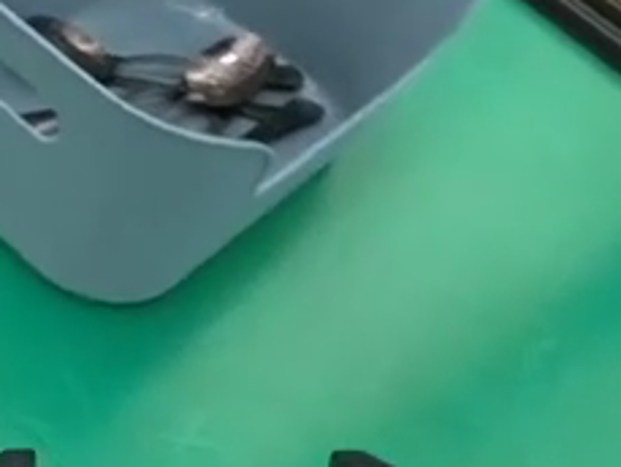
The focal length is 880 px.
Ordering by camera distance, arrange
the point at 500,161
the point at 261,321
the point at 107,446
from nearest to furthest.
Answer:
the point at 107,446 < the point at 261,321 < the point at 500,161

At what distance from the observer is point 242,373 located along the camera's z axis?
0.383 m

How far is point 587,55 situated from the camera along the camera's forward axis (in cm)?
74.6

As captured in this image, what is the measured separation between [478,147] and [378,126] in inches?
2.85

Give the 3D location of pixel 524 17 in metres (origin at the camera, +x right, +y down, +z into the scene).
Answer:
(0.155, -0.161, 0.745)

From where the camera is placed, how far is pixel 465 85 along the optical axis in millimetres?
636

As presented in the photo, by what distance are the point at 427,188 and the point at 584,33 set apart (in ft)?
0.953

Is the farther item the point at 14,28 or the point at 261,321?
the point at 261,321

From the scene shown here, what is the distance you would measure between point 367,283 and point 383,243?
0.035 meters

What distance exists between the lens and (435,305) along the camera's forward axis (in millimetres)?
472

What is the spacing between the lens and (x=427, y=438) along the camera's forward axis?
0.408 metres

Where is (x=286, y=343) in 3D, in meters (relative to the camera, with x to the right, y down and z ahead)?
(-0.012, 0.050, 0.406)

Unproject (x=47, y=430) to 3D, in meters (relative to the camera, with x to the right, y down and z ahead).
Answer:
(-0.099, 0.074, 0.318)

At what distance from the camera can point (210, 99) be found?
473 mm

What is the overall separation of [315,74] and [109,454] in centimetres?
27.2

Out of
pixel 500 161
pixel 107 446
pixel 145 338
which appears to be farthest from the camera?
pixel 500 161

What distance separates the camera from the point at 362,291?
1.490 feet

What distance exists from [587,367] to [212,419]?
0.740ft

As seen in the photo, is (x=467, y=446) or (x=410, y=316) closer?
(x=467, y=446)

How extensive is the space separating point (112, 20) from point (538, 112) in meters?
0.307

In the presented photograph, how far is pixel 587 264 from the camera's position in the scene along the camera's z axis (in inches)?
22.02

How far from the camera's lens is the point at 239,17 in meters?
0.528

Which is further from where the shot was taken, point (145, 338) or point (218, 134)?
point (218, 134)
